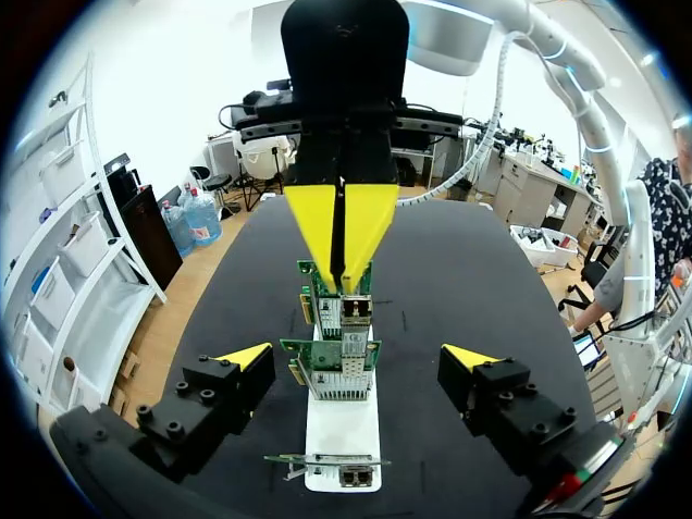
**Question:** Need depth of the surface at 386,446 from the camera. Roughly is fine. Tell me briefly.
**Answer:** The estimated depth of the surface at 386,446 from the camera is 19 cm.

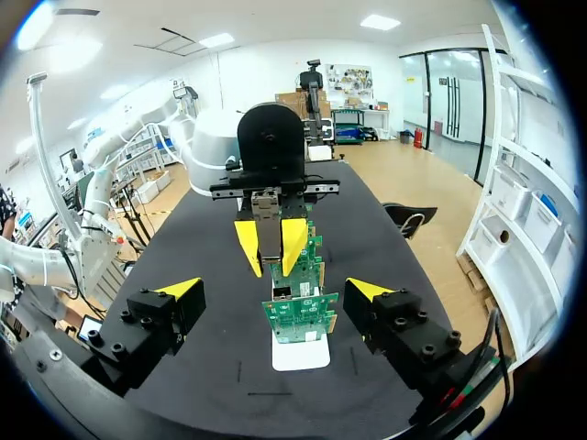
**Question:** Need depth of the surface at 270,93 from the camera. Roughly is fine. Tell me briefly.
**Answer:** The estimated depth of the surface at 270,93 from the camera is 329 cm.

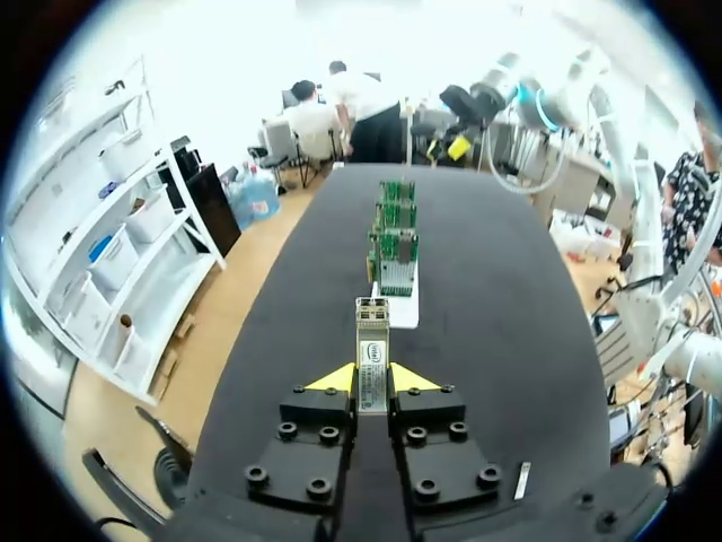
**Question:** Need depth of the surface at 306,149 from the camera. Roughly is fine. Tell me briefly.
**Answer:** The estimated depth of the surface at 306,149 from the camera is 200 cm.

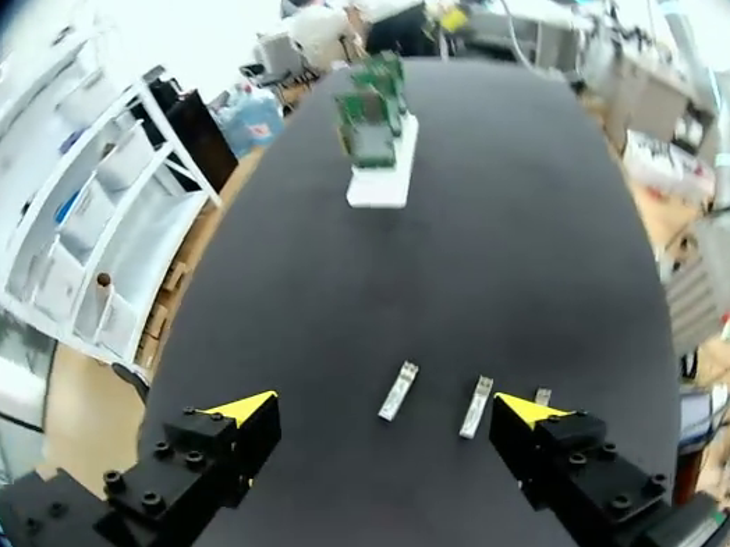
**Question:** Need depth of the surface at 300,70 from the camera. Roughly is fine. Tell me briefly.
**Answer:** The estimated depth of the surface at 300,70 from the camera is 246 cm.

